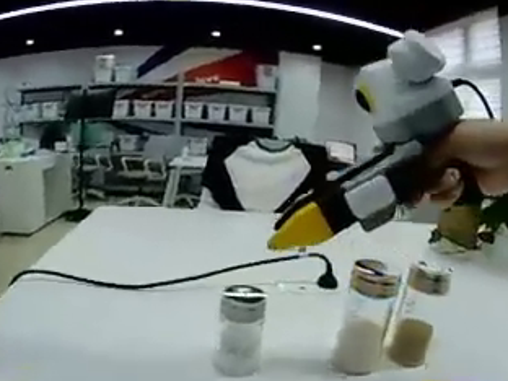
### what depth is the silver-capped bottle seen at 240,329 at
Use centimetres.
32.4 cm

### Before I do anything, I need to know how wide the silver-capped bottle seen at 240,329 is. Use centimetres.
4.0 cm

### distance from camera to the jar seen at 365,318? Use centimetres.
33.1 cm

